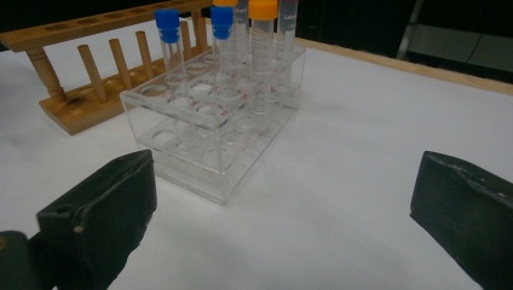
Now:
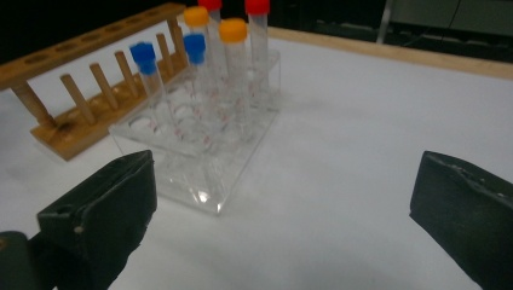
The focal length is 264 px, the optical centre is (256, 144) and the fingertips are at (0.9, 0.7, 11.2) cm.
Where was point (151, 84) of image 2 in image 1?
[171, 56]
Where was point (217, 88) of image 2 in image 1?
[238, 70]
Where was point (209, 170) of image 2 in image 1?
[222, 153]
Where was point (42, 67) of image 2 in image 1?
[61, 34]
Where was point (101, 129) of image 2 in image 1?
[111, 107]
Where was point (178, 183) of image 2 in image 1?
[186, 164]
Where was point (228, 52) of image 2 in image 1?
[254, 38]
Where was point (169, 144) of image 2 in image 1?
[184, 113]
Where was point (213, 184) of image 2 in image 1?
[224, 168]
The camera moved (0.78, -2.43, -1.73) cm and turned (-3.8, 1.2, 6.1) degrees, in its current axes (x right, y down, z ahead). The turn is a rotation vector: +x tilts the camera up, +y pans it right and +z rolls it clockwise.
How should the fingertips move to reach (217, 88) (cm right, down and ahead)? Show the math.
Same point in image 1: (238, 70)
Lens distortion: small
Without the rotation = (238, 70) rotated by (3.8, -1.2, -6.1) degrees = (223, 53)
Disparity in y = 53 - 88 = -35 px
Pixels from centre = 53 - 144 = -91 px
Depth = (focal length · move down - pixels from centre · move ahead) / disparity = (264 · (-2.43) - (-91) · (-1.73)) / (-35) = (-641.52 - 157.43) / (-35) = -798.95 / (-35) = 22.8 cm
Right of the camera = (x - centre x) · depth / focal length = (217 - 256) · 22.8 / 264 = -3.4 cm
Down from the camera = (y - centre y) · depth / focal length = (88 - 144) · 22.8 / 264 = -4.8 cm
From the fingertips = (right, down, depth) - fingertips = (-3.4, -4.8, 22.8) - (0.9, 0.7, 11.2) = (-4.3, -5.5, 11.6) cm
If I closed now, would that point be between the fingertips? no
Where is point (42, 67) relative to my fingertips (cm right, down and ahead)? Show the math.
Same point in image 1: (61, 34)
Lens distortion: small
Without the rotation = (61, 34) rotated by (3.8, -1.2, -6.1) degrees = (35, 34)
Disparity in y = 34 - 67 = -33 px
Pixels from centre = 34 - 144 = -110 px
Depth = (focal length · move down - pixels from centre · move ahead) / disparity = (264 · (-2.43) - (-110) · (-1.73)) / (-33) = (-641.52 - 190.3) / (-33) = -831.82 / (-33) = 25.2 cm
Right of the camera ≈ -20.6 cm
Down from the camera ≈ -7.5 cm
From the fingertips = (right, down, depth) - fingertips = (-20.6, -7.5, 25.2) - (0.9, 0.7, 11.2) = (-21.5, -8.2, 14.0) cm
If I closed now, would that point be between the fingertips? no
